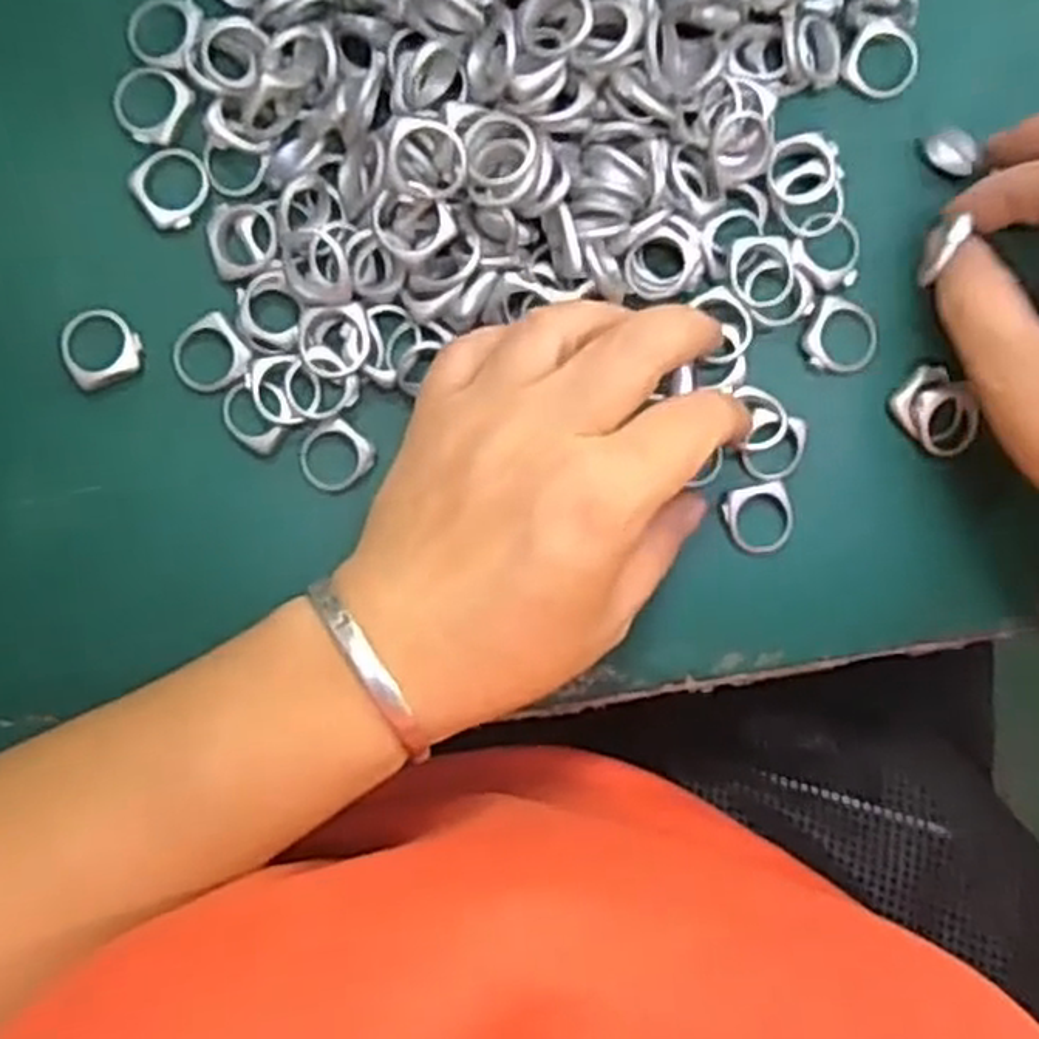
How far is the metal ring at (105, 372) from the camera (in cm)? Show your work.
Edges: (62, 364), (137, 333)
Actual size ≈ 2.4 cm
Size in pixels = sqrt((137 - 62)^2 + (364 - 333)^2) = 81 px
Focal length ≈ 1070 px
Depth = focal length * actual size / size in pixels = 1070 * 2.4 / 81 = 31.7 cm
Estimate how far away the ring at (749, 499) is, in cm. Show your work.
Edges: (756, 483), (756, 556)
Actual size ≈ 2.3 cm
Size in pixels = 556 - 483 = 73 px
Depth = focal length * actual size / size in pixels = 1070 * 2.3 / 73 = 33.7 cm
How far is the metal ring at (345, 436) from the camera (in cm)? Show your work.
Edges: (309, 483), (360, 433)
Actual size ≈ 2.2 cm
Size in pixels = sqrt((360 - 309)^2 + (483 - 433)^2) = 71 px
Depth = focal length * actual size / size in pixels = 1070 * 2.2 / 71 = 33.2 cm
